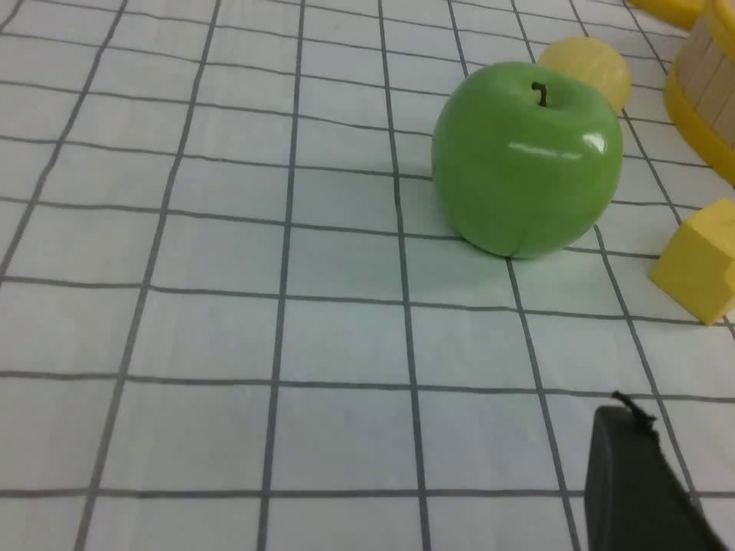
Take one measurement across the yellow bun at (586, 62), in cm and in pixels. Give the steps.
True span ≈ 5.0 cm
Opposite edges: (555, 42), (630, 90)
Span in pixels = √((630 − 555)² + (90 − 42)²) = 89 px
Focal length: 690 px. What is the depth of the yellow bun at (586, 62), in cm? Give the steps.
Depth = focal length × true span / span in pixels = 690 × 5.0 / 89 = 38.8 cm
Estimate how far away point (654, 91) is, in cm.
44.1
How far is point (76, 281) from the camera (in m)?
0.250
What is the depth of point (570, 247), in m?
0.320
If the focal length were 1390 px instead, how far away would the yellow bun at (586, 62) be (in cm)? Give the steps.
Depth = focal length × true span / span in pixels = 1390 × 5.0 / 89 = 78.1 cm
